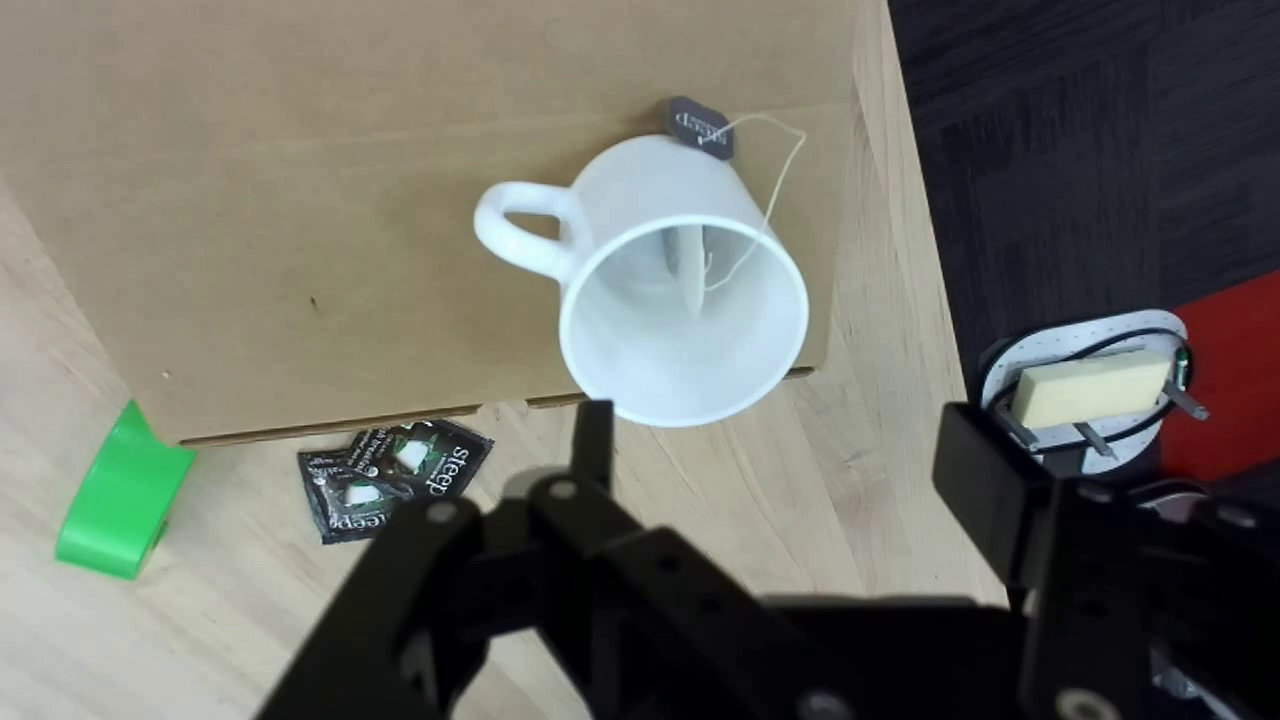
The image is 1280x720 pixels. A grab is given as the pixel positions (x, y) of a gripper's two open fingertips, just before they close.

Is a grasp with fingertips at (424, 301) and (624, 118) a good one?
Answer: No

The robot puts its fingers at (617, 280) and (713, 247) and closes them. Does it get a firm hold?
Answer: No

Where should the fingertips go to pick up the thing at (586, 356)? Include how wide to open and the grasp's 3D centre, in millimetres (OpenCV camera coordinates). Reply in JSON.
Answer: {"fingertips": [[542, 304], [795, 243]], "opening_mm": 90, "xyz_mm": [8, -31, 254]}

